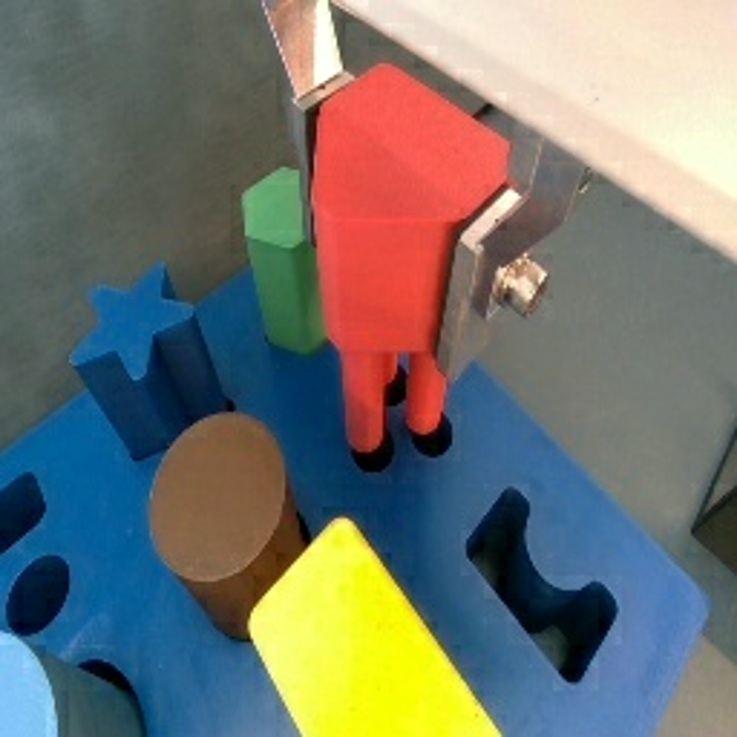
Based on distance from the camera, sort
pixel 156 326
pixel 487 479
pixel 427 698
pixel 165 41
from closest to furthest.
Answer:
pixel 427 698 → pixel 156 326 → pixel 487 479 → pixel 165 41

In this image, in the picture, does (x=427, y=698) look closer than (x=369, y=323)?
Yes

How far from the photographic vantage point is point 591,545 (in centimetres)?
17.4

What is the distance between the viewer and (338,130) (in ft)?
0.440

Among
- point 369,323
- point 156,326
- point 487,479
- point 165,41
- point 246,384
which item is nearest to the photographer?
point 369,323

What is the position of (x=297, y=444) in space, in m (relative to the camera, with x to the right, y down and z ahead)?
(-0.027, 0.024, 0.197)

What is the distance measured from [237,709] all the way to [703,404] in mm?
276

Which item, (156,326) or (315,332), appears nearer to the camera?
(156,326)

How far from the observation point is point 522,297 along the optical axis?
0.376 ft

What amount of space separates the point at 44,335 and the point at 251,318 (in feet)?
0.366

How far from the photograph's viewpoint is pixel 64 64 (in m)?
0.233

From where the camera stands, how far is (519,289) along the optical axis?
0.114 m

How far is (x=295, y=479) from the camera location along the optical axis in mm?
190

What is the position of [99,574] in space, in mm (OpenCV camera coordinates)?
(-101, 59, 173)

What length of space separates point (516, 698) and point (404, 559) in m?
0.051

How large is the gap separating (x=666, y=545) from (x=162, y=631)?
0.234m

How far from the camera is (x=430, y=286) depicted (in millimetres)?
128

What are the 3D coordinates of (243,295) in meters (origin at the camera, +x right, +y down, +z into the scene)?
(-0.062, -0.030, 0.239)

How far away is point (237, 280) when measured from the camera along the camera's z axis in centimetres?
24.3

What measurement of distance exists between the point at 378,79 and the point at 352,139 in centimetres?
2.5

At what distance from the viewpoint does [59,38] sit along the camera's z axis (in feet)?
0.758

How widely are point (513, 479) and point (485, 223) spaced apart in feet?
0.338

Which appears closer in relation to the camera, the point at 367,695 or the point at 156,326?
the point at 367,695
